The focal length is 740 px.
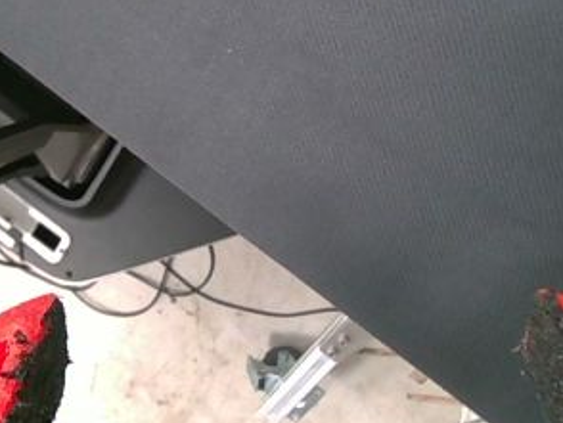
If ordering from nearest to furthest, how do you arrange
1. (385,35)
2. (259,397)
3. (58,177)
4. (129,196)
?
1. (385,35)
2. (58,177)
3. (129,196)
4. (259,397)

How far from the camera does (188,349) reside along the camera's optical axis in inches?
59.89

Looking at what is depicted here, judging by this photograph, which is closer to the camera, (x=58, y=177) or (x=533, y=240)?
(x=533, y=240)

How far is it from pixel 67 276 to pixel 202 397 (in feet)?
2.093

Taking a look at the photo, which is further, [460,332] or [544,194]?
[460,332]

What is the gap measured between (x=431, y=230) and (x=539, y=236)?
2.3cm

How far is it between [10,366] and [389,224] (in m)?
0.113

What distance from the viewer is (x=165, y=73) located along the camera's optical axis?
0.176 m

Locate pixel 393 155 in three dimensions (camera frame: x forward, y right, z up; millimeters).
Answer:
(170, 25, 13)

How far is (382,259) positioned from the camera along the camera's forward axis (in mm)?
182

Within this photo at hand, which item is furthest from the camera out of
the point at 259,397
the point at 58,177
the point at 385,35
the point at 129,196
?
the point at 259,397

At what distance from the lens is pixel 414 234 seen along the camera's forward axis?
177 millimetres

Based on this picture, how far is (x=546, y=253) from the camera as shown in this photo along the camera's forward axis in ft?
0.557

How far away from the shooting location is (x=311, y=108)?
0.170 m

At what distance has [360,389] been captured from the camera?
1.438m

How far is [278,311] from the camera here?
55.35 inches

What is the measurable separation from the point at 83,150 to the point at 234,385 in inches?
32.64

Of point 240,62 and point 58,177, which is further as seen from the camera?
point 58,177

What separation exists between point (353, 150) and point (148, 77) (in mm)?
53

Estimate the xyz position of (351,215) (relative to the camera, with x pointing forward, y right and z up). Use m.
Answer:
(0.179, 0.016, -0.001)

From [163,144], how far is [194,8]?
36 millimetres

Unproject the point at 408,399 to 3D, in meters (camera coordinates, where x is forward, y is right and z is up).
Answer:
(1.415, 0.233, -0.344)

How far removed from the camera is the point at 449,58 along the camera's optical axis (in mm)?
157
